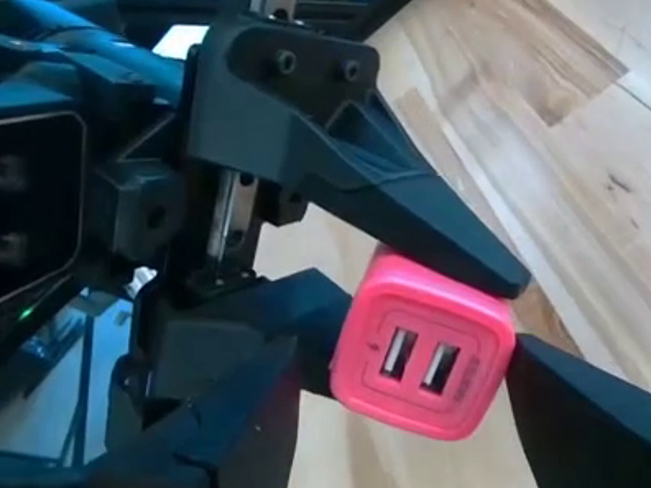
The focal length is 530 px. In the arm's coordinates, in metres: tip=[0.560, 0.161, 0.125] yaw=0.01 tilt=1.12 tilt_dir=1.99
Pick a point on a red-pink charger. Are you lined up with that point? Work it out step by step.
Red-pink charger: at (426, 344)
Going straight down, the gripper lands at: (413, 351)
Error right in the picture: about 0.005 m
Error up in the picture: about -0.001 m
Picture right, in the arm's axes = (cos(yaw), sin(yaw)) = (cos(0.01), sin(0.01)) = (1.000, 0.010)
Picture up, in the arm's axes = (-sin(yaw), cos(yaw)) = (-0.010, 1.000)
Move = error right * picture right + error up * picture up = 0.005 * (1.000, 0.010) + (-0.001) * (-0.010, 1.000) = (0.005, -0.001) m
Target = tip + move = (0.560, 0.161) + (0.005, -0.001) = (0.565, 0.160) m
Distance to move = sqrt(0.005^2 + (-0.001)^2) = 0.005 m
Lined up (within 0.02 m)? 0.005 < 0.02, so yes
